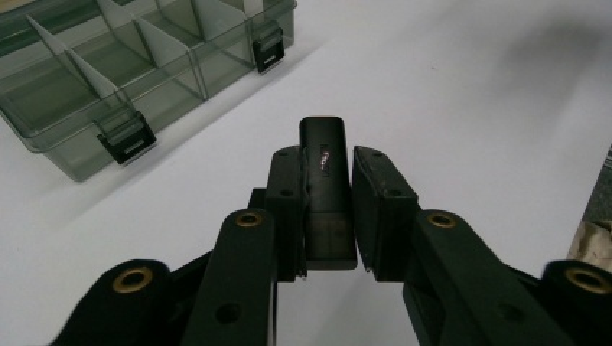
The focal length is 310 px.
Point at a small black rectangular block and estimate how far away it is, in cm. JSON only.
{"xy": [325, 216], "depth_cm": 9.4}
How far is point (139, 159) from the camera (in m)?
0.19
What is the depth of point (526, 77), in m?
0.24
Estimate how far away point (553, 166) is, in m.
0.19
